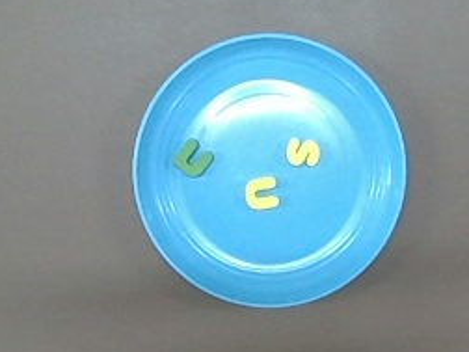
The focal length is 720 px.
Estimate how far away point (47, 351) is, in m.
0.57
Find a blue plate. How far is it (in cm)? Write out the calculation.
Pixel: (272, 170)
Endpoints: (269, 34), (269, 308)
Size in pixels = 308 - 34 = 274 px
True size ≈ 19.9 cm
Distance from the camera = focal length * true size / size in pixels = 720 * 19.9 / 274 = 52.3 cm
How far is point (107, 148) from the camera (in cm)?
54.4
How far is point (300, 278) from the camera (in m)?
0.55
